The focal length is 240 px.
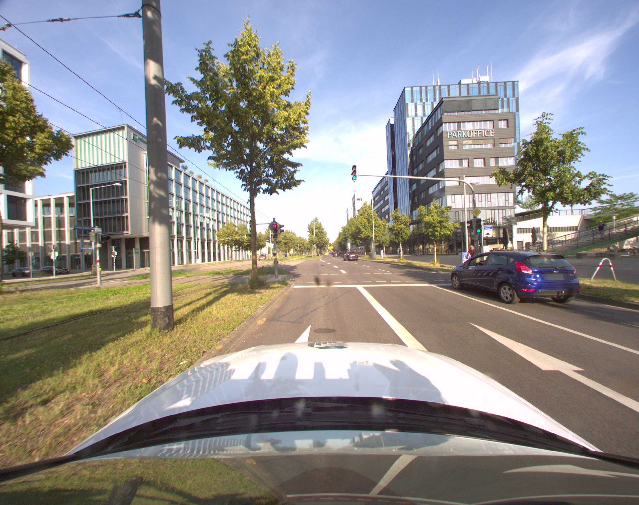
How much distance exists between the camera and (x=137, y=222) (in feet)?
160

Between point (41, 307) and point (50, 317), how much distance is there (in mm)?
2023

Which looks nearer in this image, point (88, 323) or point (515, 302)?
point (88, 323)

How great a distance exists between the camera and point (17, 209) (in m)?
29.3

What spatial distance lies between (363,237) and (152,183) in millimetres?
41756

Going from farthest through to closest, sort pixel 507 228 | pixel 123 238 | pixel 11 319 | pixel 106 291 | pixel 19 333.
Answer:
1. pixel 123 238
2. pixel 507 228
3. pixel 106 291
4. pixel 11 319
5. pixel 19 333

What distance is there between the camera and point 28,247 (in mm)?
60022

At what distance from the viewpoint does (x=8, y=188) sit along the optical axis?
34.2 ft

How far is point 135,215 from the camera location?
1896 inches

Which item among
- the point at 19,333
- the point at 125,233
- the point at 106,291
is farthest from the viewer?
the point at 125,233

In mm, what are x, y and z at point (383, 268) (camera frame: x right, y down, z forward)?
(5111, 1455, 20407)

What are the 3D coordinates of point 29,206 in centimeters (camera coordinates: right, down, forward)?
(-3723, -562, 3019)

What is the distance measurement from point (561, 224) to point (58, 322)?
61484 mm

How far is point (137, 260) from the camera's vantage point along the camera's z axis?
47.4m

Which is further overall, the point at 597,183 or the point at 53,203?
the point at 53,203

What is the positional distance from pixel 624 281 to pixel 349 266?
55.2 ft

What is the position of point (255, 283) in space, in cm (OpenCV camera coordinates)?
(-274, 129, 957)

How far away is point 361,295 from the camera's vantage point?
8157mm

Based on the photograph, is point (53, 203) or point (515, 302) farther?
point (53, 203)

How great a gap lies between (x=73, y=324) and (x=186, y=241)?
73745mm

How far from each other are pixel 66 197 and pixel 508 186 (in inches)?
3316

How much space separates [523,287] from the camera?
20.1 feet

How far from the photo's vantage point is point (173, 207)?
59197 millimetres
